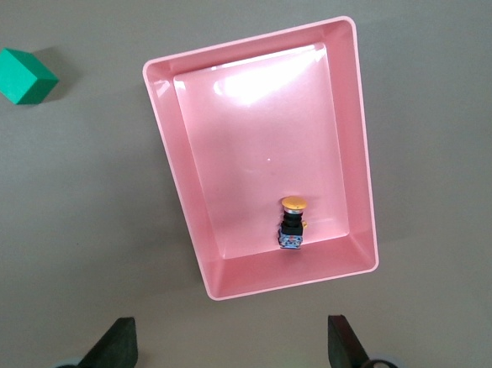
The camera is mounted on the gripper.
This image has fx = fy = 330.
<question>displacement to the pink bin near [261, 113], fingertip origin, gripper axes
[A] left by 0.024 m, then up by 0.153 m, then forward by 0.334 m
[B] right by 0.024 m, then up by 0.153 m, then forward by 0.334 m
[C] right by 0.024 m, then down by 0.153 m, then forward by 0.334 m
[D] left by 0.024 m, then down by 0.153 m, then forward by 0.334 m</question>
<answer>[B]</answer>
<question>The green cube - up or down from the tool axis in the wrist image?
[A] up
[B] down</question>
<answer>[A]</answer>
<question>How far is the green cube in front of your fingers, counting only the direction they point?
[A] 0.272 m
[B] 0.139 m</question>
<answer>[A]</answer>
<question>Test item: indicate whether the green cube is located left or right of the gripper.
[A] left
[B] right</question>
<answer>[A]</answer>
